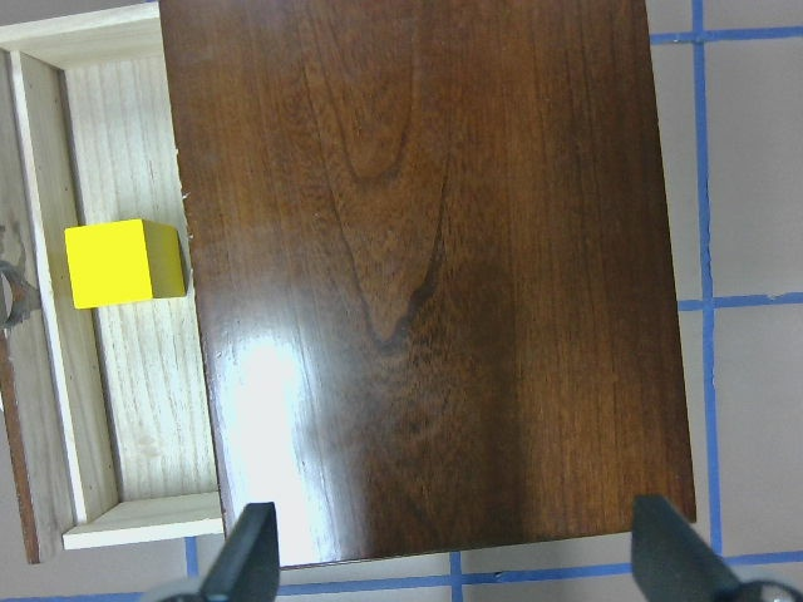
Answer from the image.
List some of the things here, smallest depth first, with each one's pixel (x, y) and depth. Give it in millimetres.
- brown wooden cabinet: [429, 250], 311 mm
- yellow cube: [128, 261], 349 mm

